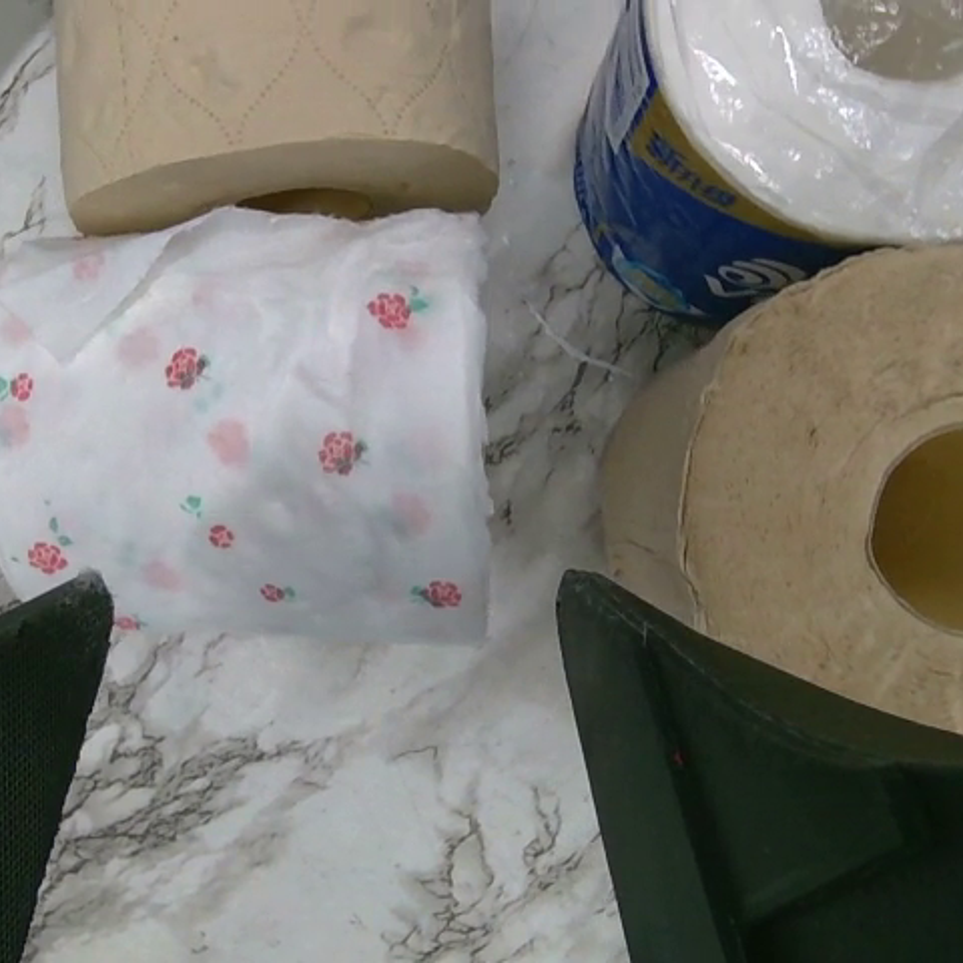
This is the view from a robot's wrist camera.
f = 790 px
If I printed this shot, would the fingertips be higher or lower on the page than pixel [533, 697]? higher
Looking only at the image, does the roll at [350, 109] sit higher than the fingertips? yes
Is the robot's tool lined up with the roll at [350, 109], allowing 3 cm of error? no
